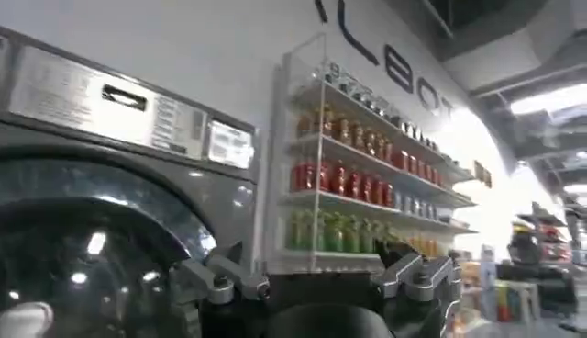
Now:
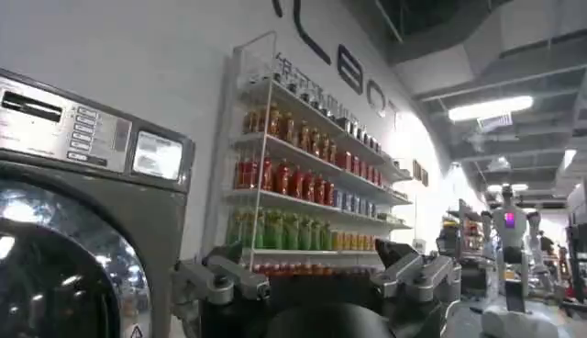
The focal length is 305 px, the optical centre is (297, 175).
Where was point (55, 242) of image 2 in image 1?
[147, 226]
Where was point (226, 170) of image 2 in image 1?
[282, 174]
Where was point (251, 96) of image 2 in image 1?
[303, 100]
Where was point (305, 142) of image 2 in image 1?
[360, 143]
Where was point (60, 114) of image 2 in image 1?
[144, 104]
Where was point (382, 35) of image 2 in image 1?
[430, 31]
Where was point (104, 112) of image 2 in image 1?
[181, 102]
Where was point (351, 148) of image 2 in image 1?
[407, 147]
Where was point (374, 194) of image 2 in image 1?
[435, 195]
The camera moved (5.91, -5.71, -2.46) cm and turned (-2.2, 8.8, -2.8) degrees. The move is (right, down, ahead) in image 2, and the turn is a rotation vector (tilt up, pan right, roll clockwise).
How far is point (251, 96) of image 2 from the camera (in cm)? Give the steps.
Match in image 1: (303, 100)
Lens distortion: small
Without the rotation = (303, 100) rotated by (2.2, -8.8, 2.8) degrees = (260, 86)
Shift in y = 86 - 96 = -10 px
Pixels from centre = 86 - 175 = -89 px
Depth = (focal length * move down - pixels from centre * move ahead) / shift = (305 * (-5.71) - (-89) * (-2.46)) / (-10) = (-1741.55 - 218.94) / (-10) = -1960.49 / (-10) = 196.0 cm
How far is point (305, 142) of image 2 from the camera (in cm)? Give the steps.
Match in image 1: (360, 143)
Lens distortion: small
Without the rotation = (360, 143) rotated by (2.2, -8.8, 2.8) degrees = (314, 134)
Shift in x = 314 - 305 = 9 px, too small to triangulate
Depth: about 209.5 cm
